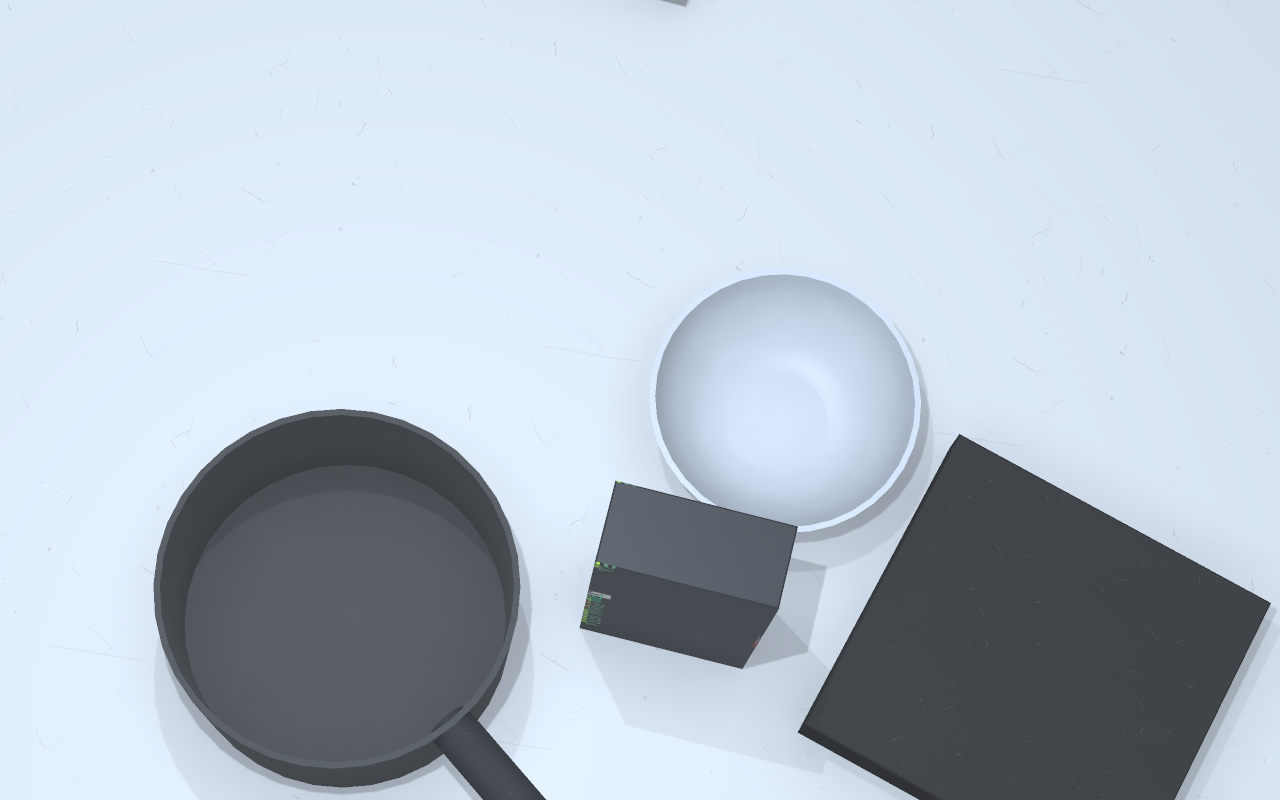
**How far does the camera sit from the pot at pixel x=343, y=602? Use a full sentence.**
The camera sees the pot at pixel x=343, y=602 at a depth of 1.4 m.

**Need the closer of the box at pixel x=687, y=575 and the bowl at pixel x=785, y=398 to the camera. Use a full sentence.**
Of the bowl at pixel x=785, y=398 and the box at pixel x=687, y=575, the one nearer the lens is the box.

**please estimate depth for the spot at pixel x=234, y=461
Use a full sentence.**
The spot at pixel x=234, y=461 sits 1.3 m from the camera.

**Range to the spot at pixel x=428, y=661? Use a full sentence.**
The image puts the spot at pixel x=428, y=661 at a depth of 1.4 m.

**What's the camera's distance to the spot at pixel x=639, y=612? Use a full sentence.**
The spot at pixel x=639, y=612 is at a depth of 1.3 m.

